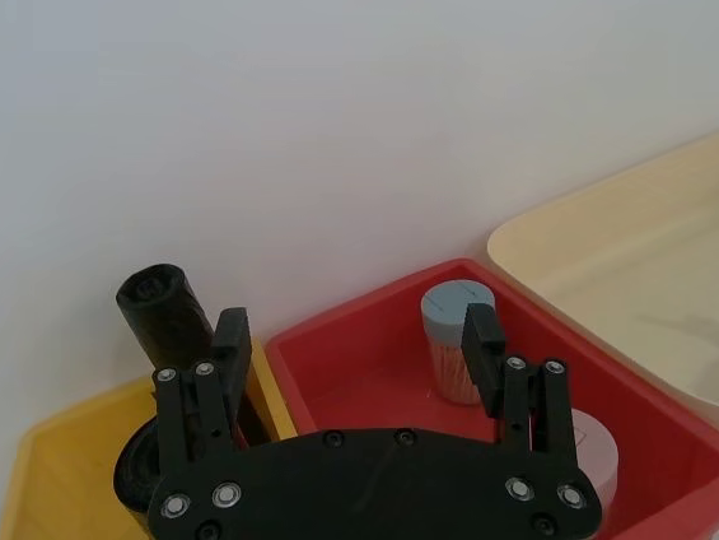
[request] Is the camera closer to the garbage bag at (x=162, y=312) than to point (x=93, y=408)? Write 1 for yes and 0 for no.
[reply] 1
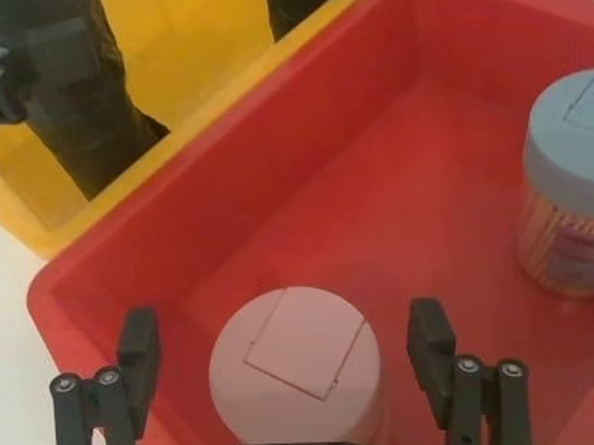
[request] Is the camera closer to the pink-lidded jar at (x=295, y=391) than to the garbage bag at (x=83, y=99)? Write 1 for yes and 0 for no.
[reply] 1
